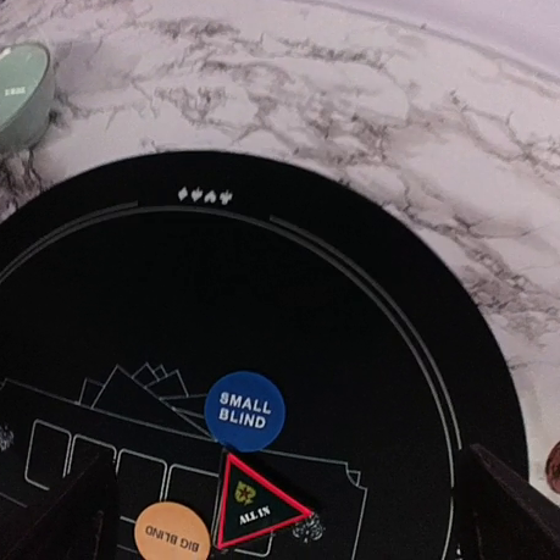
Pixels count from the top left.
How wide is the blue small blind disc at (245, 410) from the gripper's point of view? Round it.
5 cm
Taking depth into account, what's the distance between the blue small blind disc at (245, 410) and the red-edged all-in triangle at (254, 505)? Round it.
6 cm
